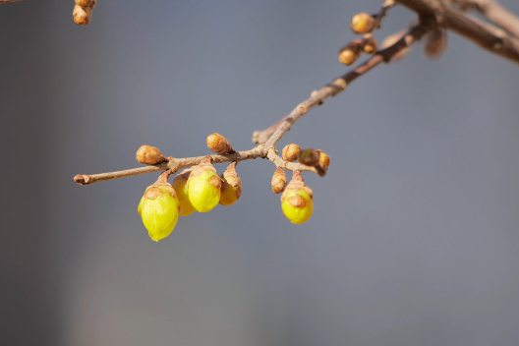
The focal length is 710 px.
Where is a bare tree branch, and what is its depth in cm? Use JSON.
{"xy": [274, 134], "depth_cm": 14.4}
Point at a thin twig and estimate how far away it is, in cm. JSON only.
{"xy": [336, 87], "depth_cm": 16.2}
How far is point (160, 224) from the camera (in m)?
0.14
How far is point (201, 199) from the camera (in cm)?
13.6
